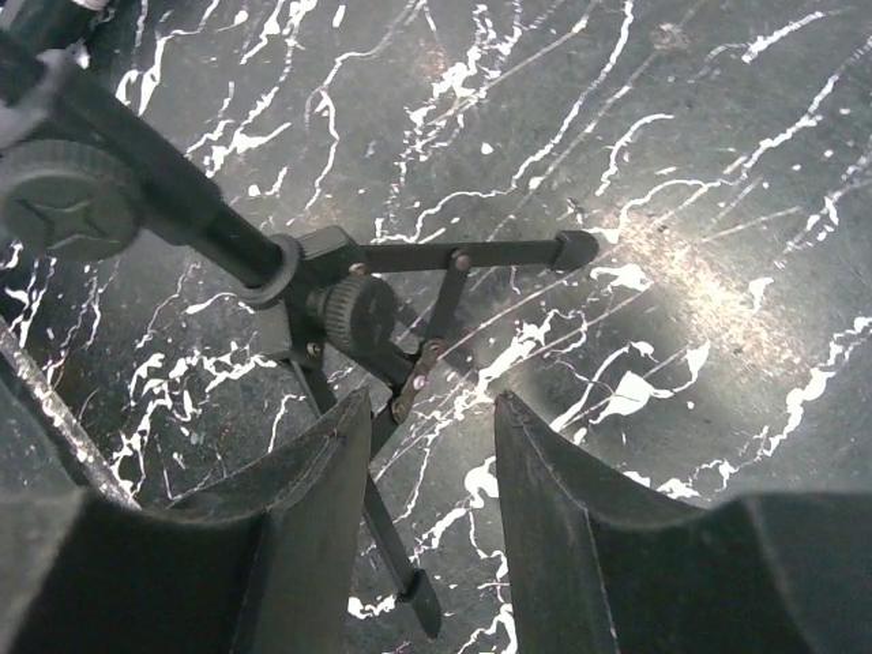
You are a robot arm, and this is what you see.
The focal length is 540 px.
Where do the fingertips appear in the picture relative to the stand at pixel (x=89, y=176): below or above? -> below
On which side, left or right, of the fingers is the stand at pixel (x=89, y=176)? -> left
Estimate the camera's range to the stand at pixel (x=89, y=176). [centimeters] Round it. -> 9
